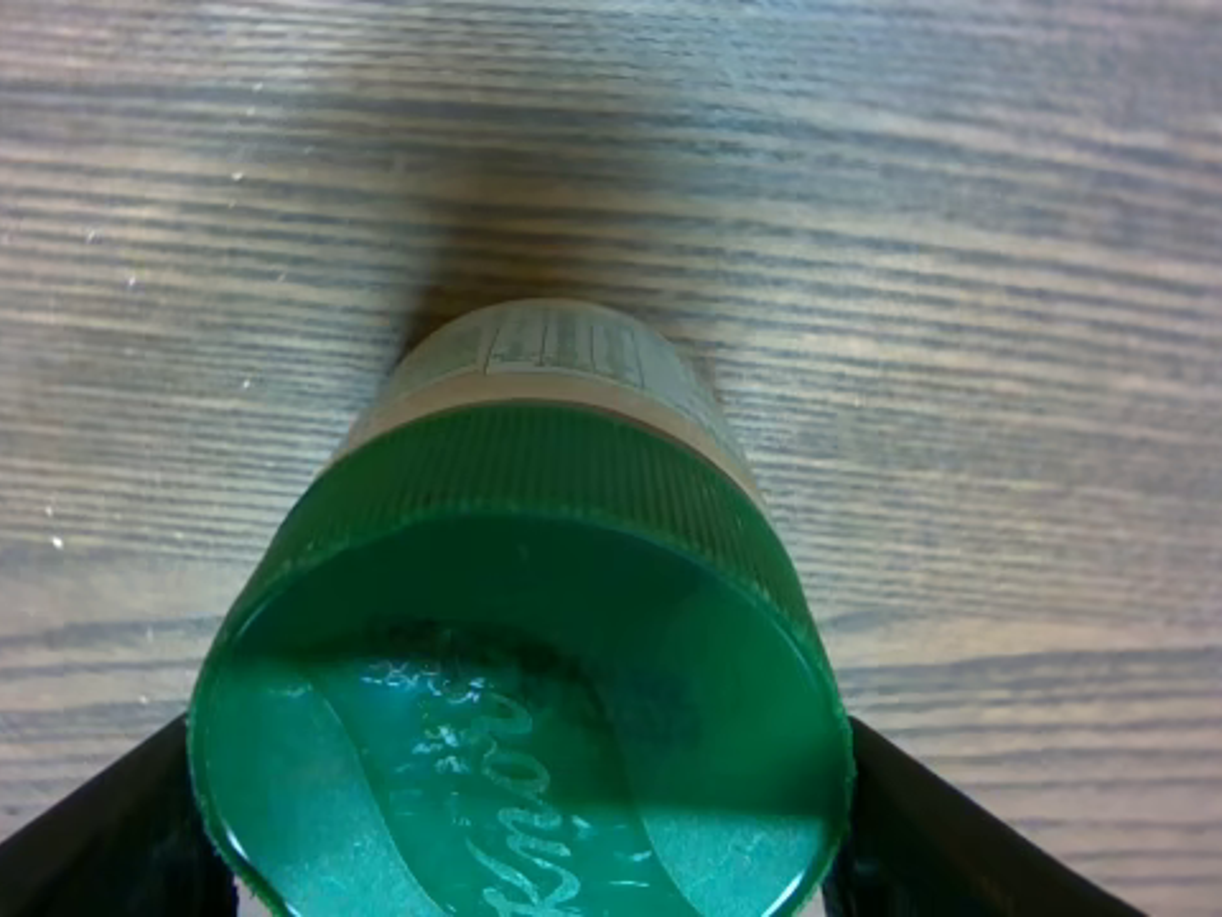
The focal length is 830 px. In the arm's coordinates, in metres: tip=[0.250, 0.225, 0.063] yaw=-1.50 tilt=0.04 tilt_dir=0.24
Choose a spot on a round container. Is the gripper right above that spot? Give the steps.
Round container: pixel (520, 717)
Going straight down, the gripper lands at: (543, 758)
Gap right in the picture ~ -0.002 m
Gap up in the picture ~ 0.016 m
Picture right, in the arm's axes = (cos(yaw), sin(yaw)) = (cos(-1.50), sin(-1.50)) = (0.071, -0.997)
Picture up, in the arm's axes = (-sin(yaw), cos(yaw)) = (0.997, 0.071)
Move = gap right * picture right + gap up * picture up = -0.002 * (0.071, -0.997) + 0.016 * (0.997, 0.071) = (0.016, 0.003) m
Goal = tip + move = (0.250, 0.225) + (0.016, 0.003) = (0.266, 0.228) m
Distance to move = sqrt(0.016**2 + 0.003**2) = 0.016 m
Lined up (within 0.02 m)? 0.016 < 0.02, so yes
